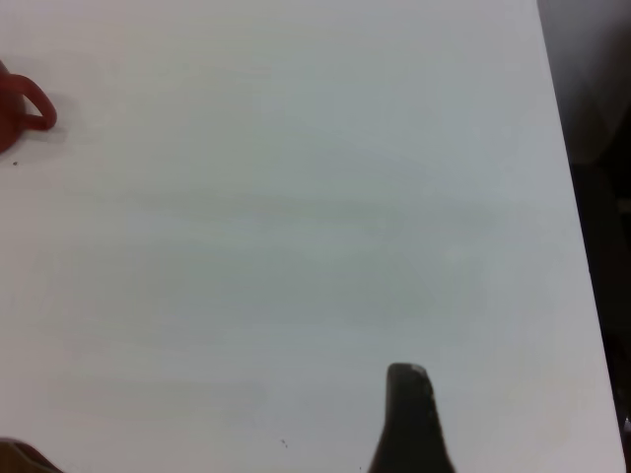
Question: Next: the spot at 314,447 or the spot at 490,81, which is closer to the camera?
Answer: The spot at 314,447 is nearer the lens.

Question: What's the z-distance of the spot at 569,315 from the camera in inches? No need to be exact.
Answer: 20 inches or so.

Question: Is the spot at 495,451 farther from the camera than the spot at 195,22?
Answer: No.

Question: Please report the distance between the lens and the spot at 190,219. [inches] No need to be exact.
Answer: Maybe 21 inches.

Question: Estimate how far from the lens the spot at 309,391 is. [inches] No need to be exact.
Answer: That's 18 inches.

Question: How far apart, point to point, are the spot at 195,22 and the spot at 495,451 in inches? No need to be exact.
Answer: I'd say 20 inches.

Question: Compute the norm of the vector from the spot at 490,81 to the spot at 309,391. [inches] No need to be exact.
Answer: Around 15 inches, point to point.

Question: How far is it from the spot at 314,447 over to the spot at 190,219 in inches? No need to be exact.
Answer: About 9 inches.

